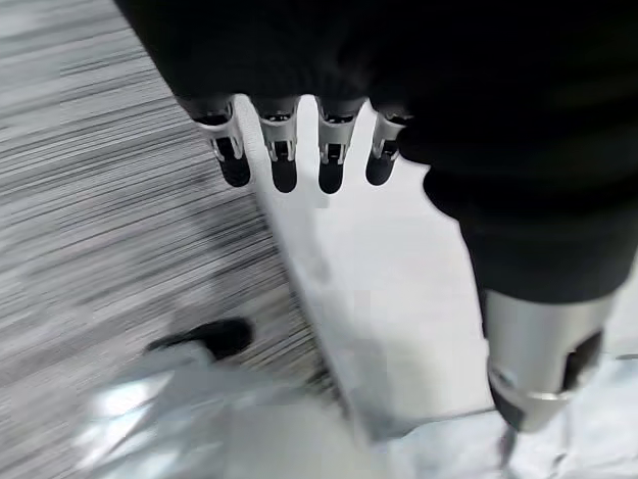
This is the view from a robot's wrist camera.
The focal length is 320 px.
Depth-wise, how much farther is the point at (65, 445) than the point at (533, 254)?
[A] 202.0 cm
[B] 20.4 cm
[C] 94.1 cm
[D] 43.8 cm
Answer:
D
Depth check: which is nearer the camera, the point at (555, 362) or the point at (59, 139)?
[A] the point at (59, 139)
[B] the point at (555, 362)
Answer:
B
Estimate how far from the lens the point at (135, 231) is.
[A] 53.8 cm
[B] 103.9 cm
Answer:
A
